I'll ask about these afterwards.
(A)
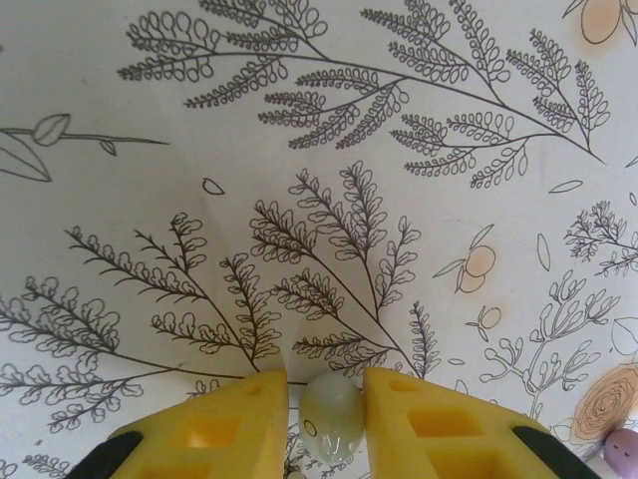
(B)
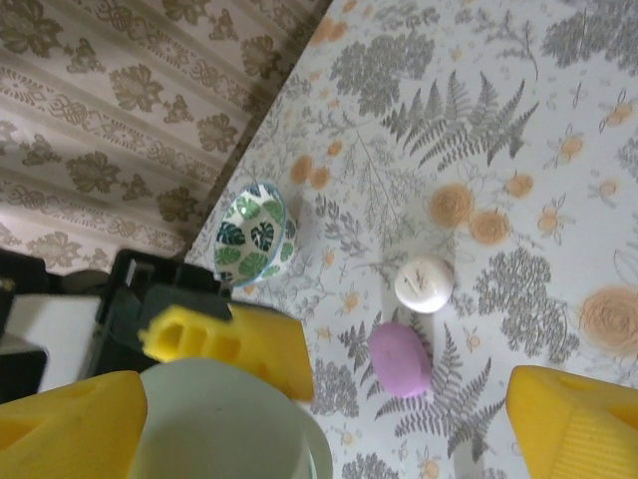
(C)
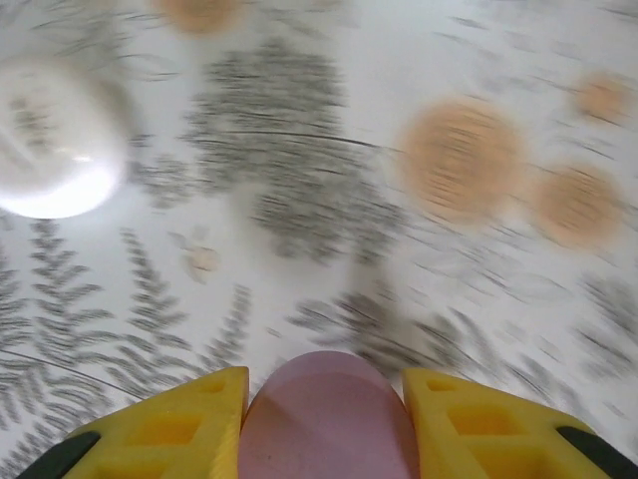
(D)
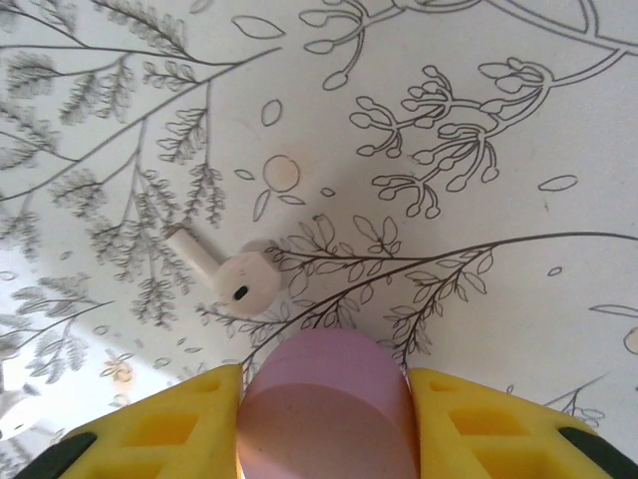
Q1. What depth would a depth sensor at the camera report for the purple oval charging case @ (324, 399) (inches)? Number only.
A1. 3.2

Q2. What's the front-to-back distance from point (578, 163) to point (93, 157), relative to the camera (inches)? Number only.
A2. 1.1

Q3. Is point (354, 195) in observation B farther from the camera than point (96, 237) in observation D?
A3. yes

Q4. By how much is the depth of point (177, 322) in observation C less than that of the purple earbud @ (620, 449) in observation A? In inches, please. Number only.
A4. 1.1

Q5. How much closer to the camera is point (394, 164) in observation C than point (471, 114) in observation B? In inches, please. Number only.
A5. 8.7

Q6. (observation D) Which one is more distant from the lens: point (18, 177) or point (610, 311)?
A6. point (18, 177)

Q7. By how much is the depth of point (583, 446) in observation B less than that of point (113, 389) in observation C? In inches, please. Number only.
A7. 2.3

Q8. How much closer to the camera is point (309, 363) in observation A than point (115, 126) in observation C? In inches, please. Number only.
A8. 0.9

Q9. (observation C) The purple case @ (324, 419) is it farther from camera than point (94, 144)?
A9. no

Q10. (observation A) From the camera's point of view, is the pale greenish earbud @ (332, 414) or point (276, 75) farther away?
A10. pale greenish earbud @ (332, 414)

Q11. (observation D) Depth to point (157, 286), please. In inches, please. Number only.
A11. 4.5

